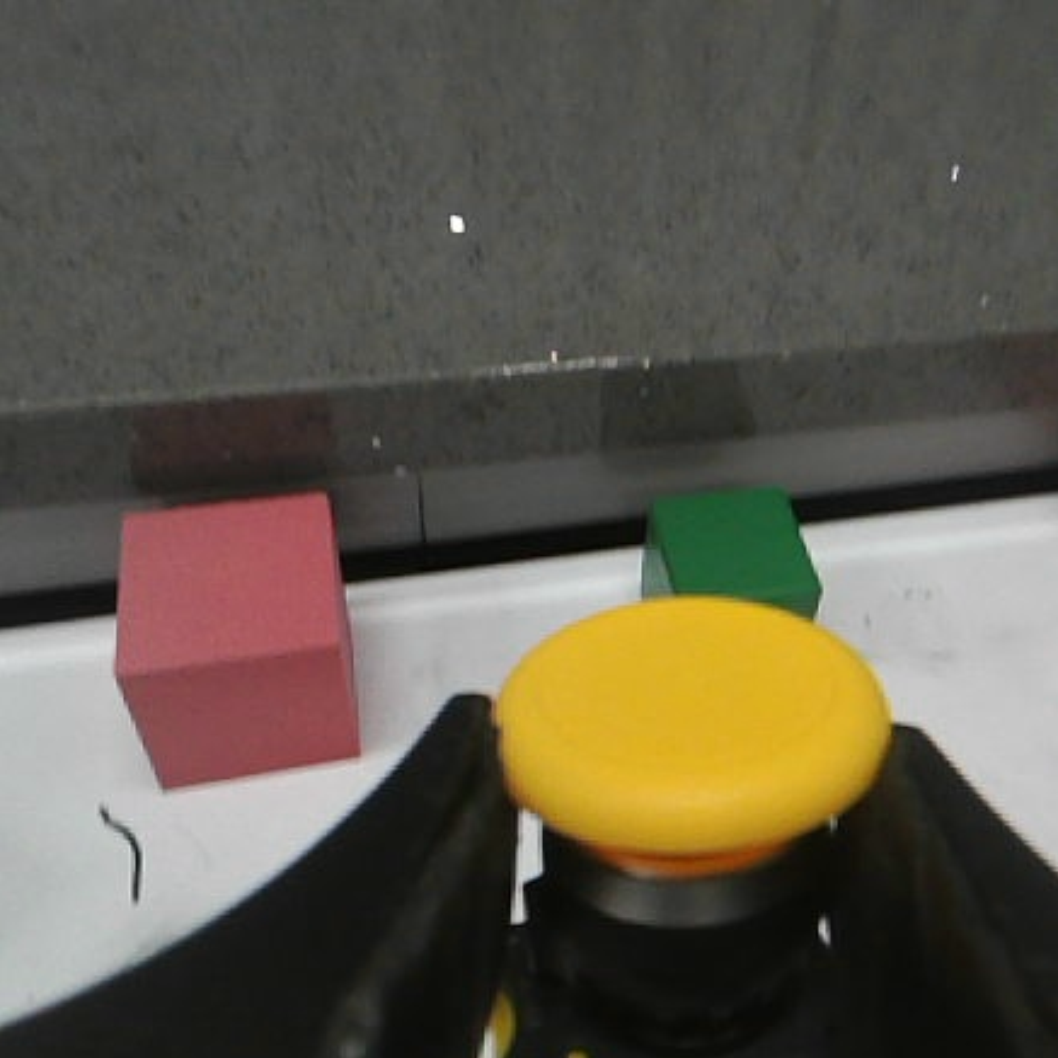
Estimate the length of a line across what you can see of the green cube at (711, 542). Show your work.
Physical span ≈ 5.2 cm
Edge pixels: (651, 535), (807, 555)
Span in pixels = √((807 - 651)² + (555 - 535)²) = 157 px
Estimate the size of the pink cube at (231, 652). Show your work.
Physical span ≈ 8.3 cm
Edge pixels: (212, 503), (247, 772)
Span in pixels = √((247 - 212)² + (772 - 503)²) = 271 px
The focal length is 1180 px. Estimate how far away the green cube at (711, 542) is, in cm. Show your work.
Distance from the camera = focal length × physical span / span in pixels = 1180 × 5.2 / 157 = 39.1 cm
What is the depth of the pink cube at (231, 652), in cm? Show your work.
Distance from the camera = focal length × physical span / span in pixels = 1180 × 8.3 / 271 = 36.1 cm
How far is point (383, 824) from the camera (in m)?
0.091
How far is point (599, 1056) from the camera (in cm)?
10.6
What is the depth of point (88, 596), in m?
0.408
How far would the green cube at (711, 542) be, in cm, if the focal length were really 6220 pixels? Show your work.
Distance from the camera = focal length × physical span / span in pixels = 6220 × 5.2 / 157 = 206.0 cm
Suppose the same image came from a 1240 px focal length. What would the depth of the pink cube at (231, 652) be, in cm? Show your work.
Distance from the camera = focal length × physical span / span in pixels = 1240 × 8.3 / 271 = 38.0 cm
